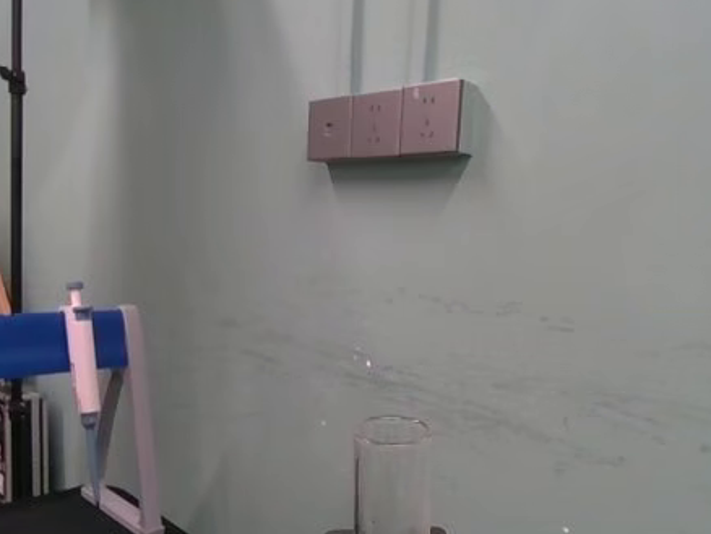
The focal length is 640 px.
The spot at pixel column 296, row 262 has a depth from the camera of 103.4 centimeters.
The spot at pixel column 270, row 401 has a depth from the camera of 108.1 centimeters.
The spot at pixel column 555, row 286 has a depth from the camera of 73.4 centimeters.
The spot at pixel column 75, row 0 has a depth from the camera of 156.5 centimeters.
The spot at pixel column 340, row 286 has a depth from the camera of 96.7 centimeters.
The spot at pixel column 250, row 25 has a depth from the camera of 111.5 centimeters.
